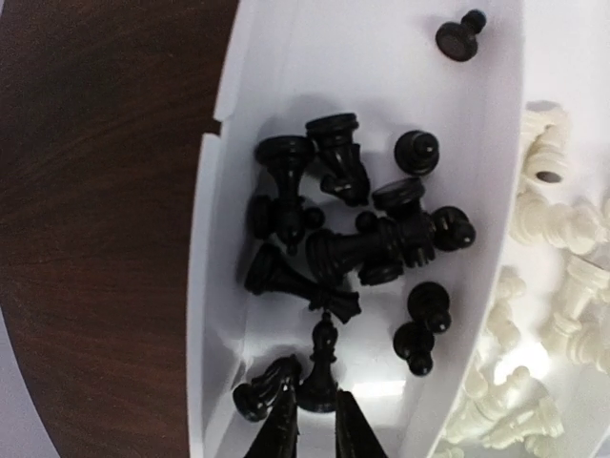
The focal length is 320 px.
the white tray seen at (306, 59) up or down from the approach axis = up
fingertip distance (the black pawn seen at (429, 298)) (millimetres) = 52
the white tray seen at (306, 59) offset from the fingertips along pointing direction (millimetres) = 62
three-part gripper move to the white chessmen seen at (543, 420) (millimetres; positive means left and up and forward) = [-97, -23, -6]
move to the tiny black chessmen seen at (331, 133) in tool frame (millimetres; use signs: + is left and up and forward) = [-4, +77, +38]
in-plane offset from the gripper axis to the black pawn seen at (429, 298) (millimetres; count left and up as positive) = [-39, +25]
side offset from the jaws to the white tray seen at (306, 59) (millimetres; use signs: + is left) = +4
